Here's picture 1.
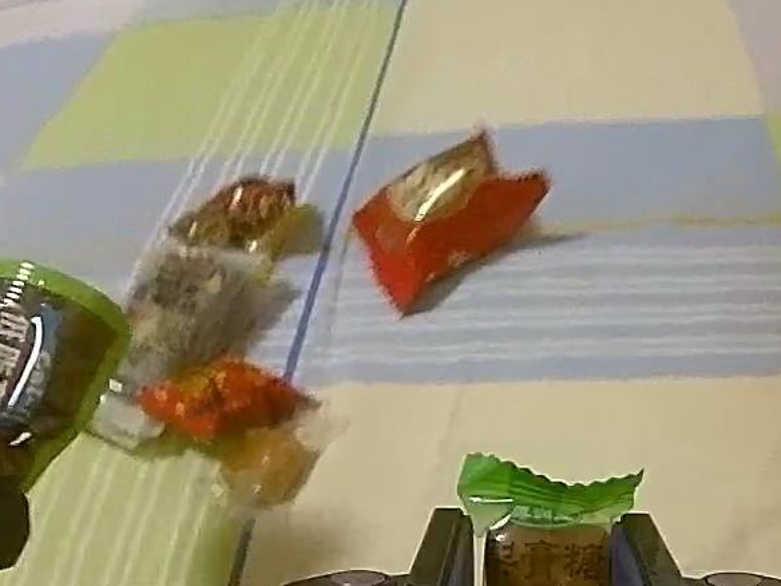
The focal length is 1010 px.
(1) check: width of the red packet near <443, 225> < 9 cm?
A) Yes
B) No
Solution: A)
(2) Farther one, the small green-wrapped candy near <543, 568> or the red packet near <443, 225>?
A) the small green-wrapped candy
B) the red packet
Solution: B)
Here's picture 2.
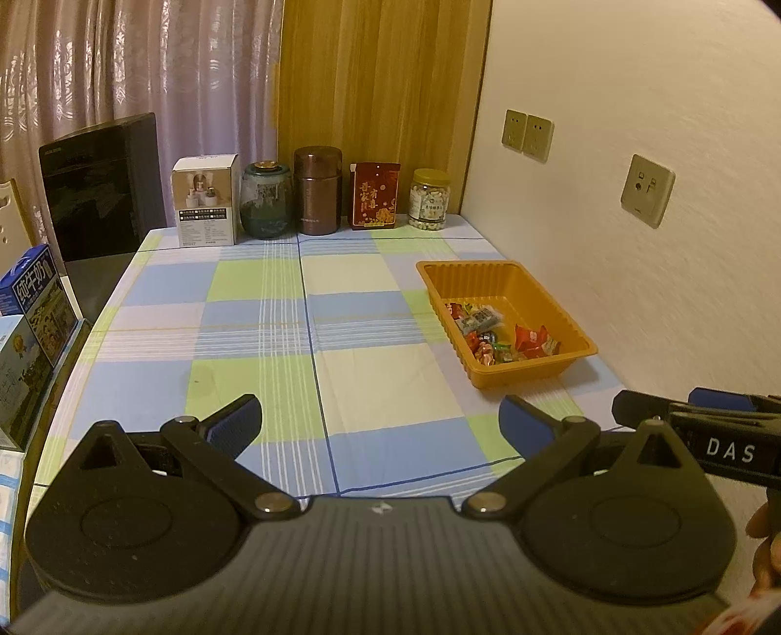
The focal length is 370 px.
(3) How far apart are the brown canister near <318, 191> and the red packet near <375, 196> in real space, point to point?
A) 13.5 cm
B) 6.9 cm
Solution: A)
